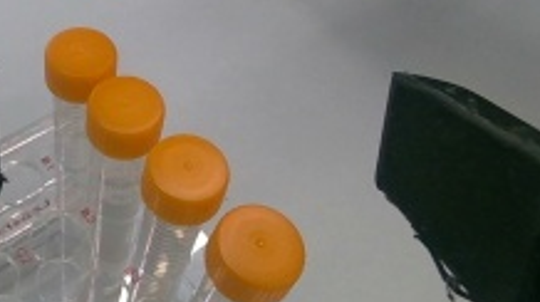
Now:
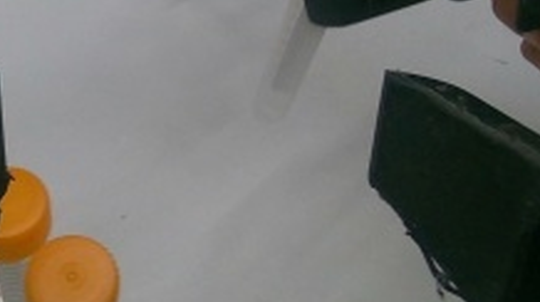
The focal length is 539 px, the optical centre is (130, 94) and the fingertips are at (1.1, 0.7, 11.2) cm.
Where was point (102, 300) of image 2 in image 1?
[290, 269]
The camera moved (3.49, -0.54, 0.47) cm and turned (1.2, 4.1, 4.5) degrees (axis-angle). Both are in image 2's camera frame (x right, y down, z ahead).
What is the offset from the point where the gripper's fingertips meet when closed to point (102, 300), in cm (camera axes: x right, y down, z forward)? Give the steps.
In image 1: (290, 269)
Lens distortion: small
Corrected for the turn = (290, 269) rotated by (-1.2, -4.1, -4.5) degrees = (263, 267)
Disparity in x = 263 − 102 = 161 px
Pixels from centre = 263 − 130 = 133 px
Depth = (focal length × move right − pixels from centre × move ahead) / disparity = (539 × 3.49 − 133 × 0.47) / 161 = (1881.11 − 62.51) / 161 = 1818.6 / 161 = 11.3 cm
Right of the camera = (x − centre x) × depth / focal length = (102 − 130) × 11.3 / 539 = -0.6 cm
Down from the camera = (y − centre y) × depth / focal length = (300 − 94) × 11.3 / 539 = 4.3 cm
Offset = (right, down, depth) − fingertips = (-0.6, 4.3, 11.3) − (1.1, 0.7, 11.2) = (-1.7, 3.6, 0.1) cm
Between the fingers? no
